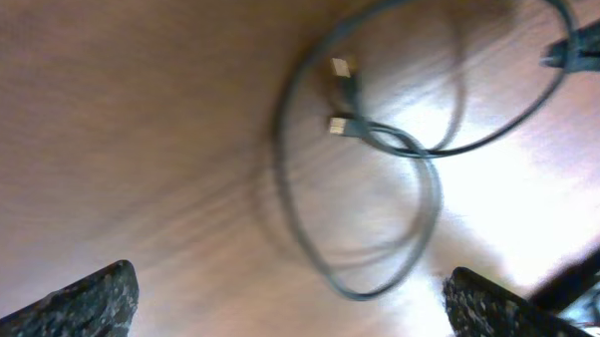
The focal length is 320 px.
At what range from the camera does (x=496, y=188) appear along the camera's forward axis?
31.2 centimetres

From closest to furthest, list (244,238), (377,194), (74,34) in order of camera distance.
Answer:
(74,34) < (244,238) < (377,194)

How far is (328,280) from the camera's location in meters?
0.276

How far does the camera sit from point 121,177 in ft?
0.649

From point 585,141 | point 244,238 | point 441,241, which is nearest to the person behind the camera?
point 244,238

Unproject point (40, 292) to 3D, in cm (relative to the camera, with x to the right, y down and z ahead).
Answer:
(-16.4, 7.8, 20.2)

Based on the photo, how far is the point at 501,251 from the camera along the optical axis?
1.131 feet

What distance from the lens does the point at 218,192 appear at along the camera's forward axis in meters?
0.221

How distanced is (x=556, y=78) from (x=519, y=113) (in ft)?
0.159

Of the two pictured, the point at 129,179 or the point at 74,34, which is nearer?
the point at 74,34

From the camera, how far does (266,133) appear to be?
0.220 metres

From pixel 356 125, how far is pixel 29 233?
22.1cm

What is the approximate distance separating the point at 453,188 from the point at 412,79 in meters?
0.113

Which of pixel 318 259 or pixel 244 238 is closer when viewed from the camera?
pixel 244 238

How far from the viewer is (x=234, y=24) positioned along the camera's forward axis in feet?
0.635

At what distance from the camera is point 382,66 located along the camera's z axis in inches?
9.21

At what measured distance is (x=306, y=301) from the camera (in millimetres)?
275

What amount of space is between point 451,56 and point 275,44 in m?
0.142

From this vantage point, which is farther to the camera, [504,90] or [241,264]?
[504,90]

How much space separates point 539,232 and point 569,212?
0.151ft

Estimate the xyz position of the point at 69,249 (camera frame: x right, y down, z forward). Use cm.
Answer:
(-14.5, 5.1, 20.0)

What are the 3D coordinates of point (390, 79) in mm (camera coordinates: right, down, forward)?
(67, -66, 239)

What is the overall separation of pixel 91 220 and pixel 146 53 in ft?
0.355
